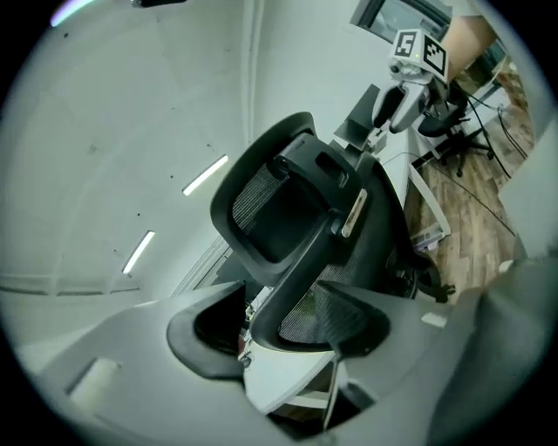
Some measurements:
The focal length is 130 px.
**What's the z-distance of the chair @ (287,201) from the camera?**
roughly 20.0cm

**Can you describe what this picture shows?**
A gripper's wide-angle camera looks at a black mesh-backed office chair in a white-walled room with desks, ceiling lights and a wood-look floor, while another gripper with marker codes is held at the upper right.

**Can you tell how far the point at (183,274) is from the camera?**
roughly 260.4cm

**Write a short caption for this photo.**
A tilted fisheye view of a dark office chair beside a white desk, with a hand-held gripper in the background.

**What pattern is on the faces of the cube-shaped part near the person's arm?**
Black and white square marker codes

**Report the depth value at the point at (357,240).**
roughly 23.2cm

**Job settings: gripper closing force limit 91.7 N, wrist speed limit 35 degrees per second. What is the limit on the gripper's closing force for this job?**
The gripper's closing force is limited to 91.7 N.

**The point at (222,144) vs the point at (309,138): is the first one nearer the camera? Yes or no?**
no

